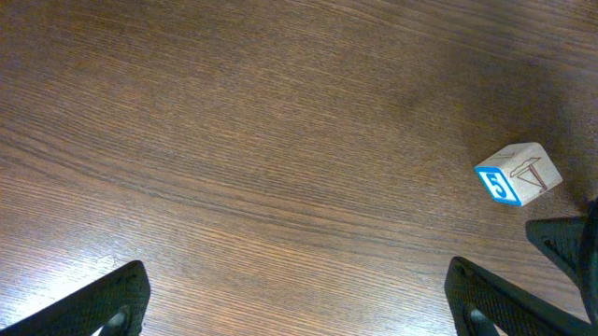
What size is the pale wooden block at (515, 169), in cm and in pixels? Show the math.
Actual size ≈ 3.7 cm
Endpoints: (503, 149), (534, 198)
Size in pixels = √((534 − 503)² + (198 − 149)²) = 58 px
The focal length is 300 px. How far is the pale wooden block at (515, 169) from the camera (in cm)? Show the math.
Depth = focal length × actual size ÷ size in pixels = 300 × 3.7 ÷ 58 = 19.1 cm
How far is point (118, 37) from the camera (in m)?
0.22
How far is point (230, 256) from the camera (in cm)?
22.5
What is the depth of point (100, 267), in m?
0.23
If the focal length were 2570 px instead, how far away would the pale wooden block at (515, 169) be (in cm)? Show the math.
Depth = focal length × actual size ÷ size in pixels = 2570 × 3.7 ÷ 58 = 163.9 cm
